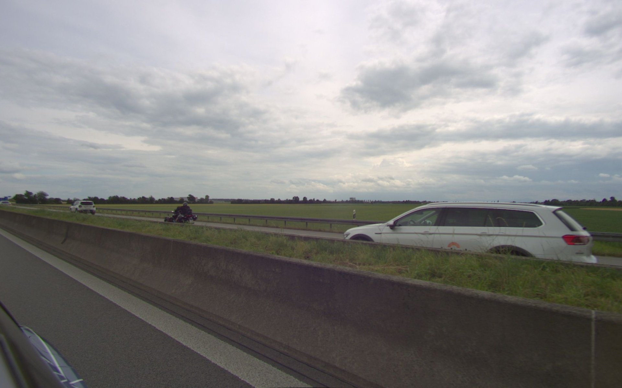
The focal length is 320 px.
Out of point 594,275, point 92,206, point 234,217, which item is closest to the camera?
point 594,275

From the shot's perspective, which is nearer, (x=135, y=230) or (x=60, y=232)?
(x=135, y=230)

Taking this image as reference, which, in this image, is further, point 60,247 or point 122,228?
point 60,247

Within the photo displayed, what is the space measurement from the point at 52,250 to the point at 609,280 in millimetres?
11995

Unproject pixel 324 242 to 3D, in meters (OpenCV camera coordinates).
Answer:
(0.78, 2.03, 13.65)

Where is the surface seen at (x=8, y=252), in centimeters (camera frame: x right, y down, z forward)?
(-864, 170, 939)

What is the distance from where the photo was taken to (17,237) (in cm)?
1319

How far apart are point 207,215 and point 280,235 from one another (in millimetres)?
5471

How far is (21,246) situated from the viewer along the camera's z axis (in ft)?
35.1

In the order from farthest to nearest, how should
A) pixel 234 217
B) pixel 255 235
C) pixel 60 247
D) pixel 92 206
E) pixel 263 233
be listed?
pixel 92 206, pixel 234 217, pixel 263 233, pixel 255 235, pixel 60 247

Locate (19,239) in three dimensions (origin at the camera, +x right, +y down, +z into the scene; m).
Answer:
(-11.29, 1.77, 12.74)

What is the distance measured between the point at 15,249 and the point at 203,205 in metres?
10.3

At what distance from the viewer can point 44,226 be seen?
11.3 metres

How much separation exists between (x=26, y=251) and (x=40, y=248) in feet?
1.91

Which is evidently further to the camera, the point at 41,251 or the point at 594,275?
the point at 41,251

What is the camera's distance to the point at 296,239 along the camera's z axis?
48.3 ft

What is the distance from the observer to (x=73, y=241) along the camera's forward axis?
8.71 m

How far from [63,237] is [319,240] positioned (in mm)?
9067

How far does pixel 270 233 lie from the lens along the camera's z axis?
1764 cm

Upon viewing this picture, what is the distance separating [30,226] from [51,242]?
4.56m

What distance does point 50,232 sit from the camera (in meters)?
10.5

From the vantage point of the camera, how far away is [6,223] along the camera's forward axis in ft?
57.1

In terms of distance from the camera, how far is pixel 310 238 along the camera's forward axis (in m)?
15.3
